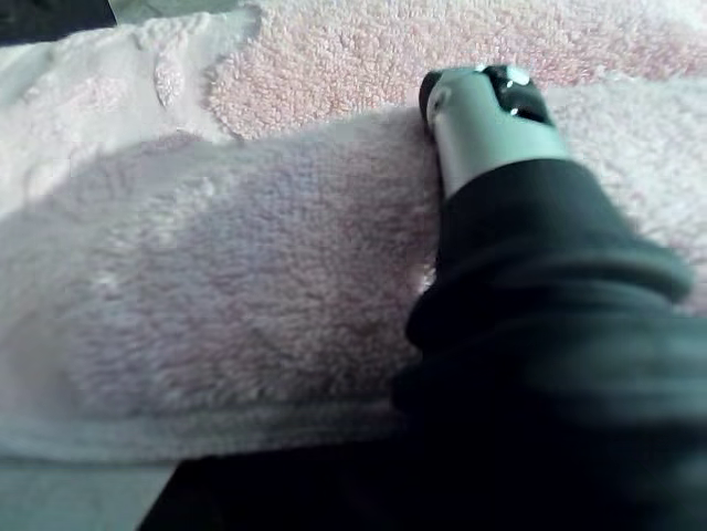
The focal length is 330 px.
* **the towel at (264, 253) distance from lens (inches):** 4
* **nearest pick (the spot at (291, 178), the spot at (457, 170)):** spot at (457, 170)
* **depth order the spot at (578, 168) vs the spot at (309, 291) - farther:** spot at (309, 291)
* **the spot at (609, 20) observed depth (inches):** 5
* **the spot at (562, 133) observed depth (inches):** 4
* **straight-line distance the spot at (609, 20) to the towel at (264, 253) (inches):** 6
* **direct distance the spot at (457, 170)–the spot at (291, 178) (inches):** 2
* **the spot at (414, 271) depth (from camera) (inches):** 4
